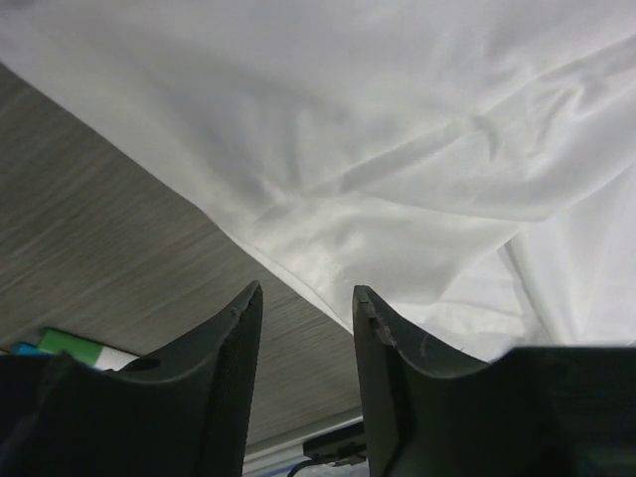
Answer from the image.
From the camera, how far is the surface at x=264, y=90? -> Roughly 5.3 inches.
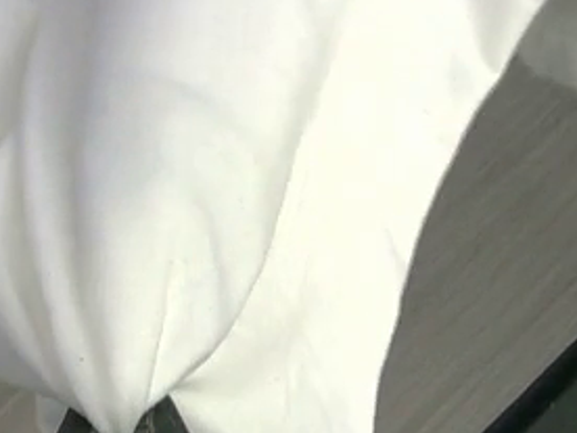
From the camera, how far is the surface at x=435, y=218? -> Roughly 22.9 inches.
